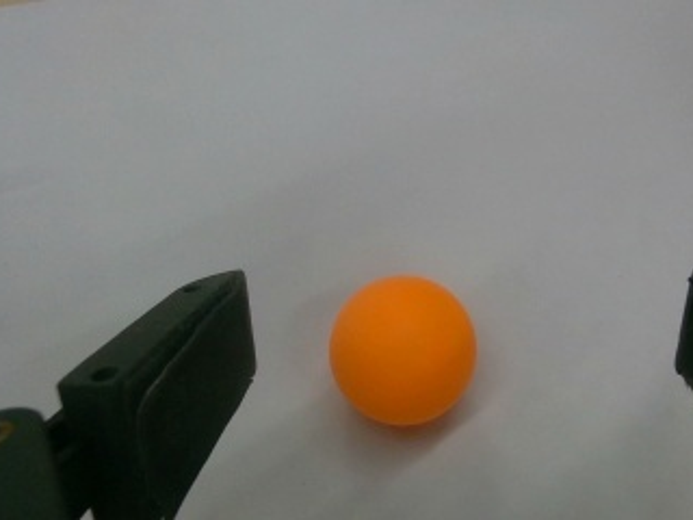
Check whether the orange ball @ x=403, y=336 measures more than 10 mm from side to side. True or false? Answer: true
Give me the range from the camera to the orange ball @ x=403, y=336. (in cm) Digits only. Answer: 11.6
